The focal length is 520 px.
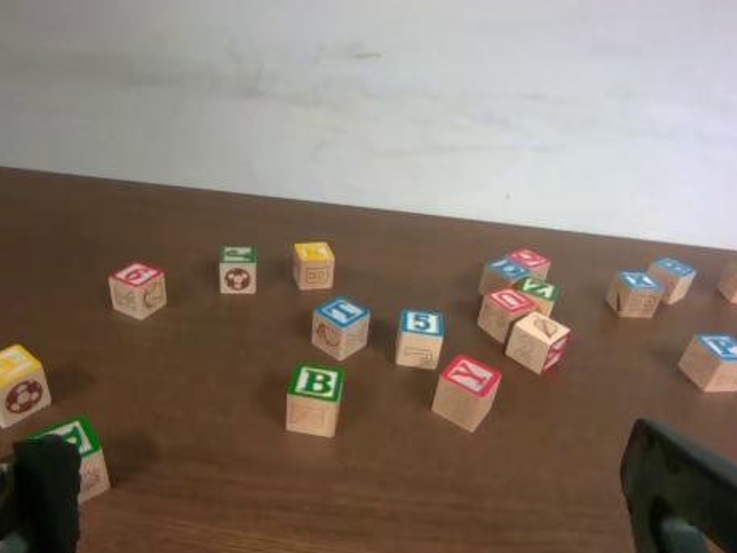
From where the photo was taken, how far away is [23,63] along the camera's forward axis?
564 mm

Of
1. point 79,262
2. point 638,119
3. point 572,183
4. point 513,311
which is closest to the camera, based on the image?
point 513,311

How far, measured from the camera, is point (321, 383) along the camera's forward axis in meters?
0.31

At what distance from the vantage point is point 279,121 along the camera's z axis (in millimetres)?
585

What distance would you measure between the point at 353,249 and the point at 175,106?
26.9 centimetres

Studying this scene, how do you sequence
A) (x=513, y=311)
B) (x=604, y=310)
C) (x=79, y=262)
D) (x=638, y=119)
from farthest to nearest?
1. (x=638, y=119)
2. (x=604, y=310)
3. (x=79, y=262)
4. (x=513, y=311)

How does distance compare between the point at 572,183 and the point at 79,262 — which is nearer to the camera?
the point at 79,262

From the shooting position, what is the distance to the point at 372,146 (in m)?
0.59

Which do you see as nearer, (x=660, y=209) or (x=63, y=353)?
(x=63, y=353)

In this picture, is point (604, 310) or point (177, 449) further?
point (604, 310)

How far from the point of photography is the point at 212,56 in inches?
21.75

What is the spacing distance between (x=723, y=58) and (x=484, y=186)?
0.26 m

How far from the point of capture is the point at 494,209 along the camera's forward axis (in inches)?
24.64

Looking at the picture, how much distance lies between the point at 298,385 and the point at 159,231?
296 mm

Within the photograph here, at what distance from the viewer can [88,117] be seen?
0.59 meters

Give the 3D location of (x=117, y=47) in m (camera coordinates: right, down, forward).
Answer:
(-0.275, -0.251, 0.551)

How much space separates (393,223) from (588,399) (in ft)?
0.97

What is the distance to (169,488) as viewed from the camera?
10.76 inches

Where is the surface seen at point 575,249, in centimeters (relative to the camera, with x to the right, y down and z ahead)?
(22.9, -3.0, 59.1)

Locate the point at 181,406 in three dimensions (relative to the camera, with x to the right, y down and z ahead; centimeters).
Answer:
(-11.9, 8.3, 32.5)

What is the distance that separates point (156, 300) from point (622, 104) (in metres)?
0.50

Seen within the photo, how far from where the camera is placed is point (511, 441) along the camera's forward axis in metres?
0.33

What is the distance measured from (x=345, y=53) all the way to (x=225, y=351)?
0.34 m
